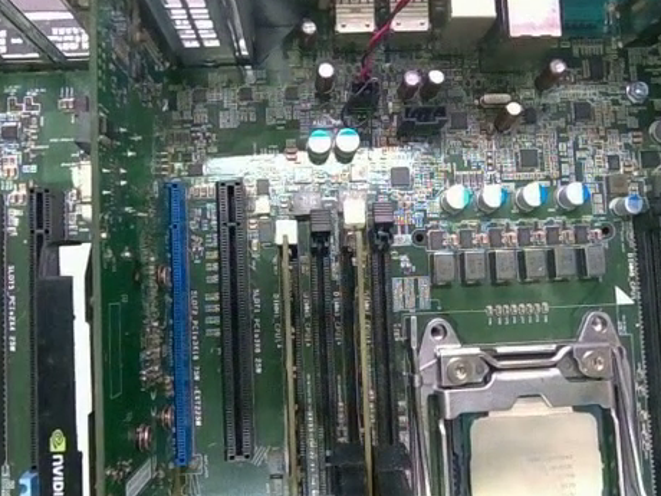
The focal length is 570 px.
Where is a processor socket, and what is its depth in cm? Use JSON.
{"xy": [530, 437], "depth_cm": 18.6}
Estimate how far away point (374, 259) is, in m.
0.189
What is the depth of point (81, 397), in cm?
12.0
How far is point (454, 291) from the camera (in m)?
0.195
